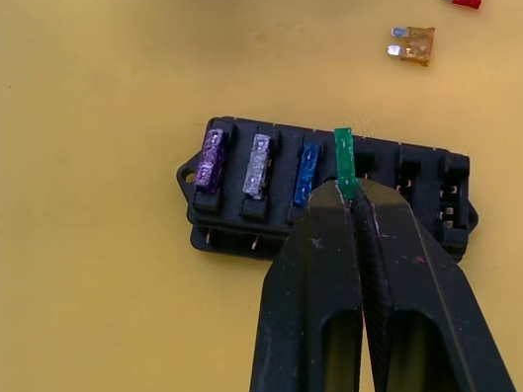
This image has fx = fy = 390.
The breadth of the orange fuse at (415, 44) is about 17 millimeters.
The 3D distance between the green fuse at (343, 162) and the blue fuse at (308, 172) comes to 22 millimeters.
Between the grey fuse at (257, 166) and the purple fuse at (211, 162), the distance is 14 millimeters.
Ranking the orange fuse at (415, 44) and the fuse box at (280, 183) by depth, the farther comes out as the orange fuse.
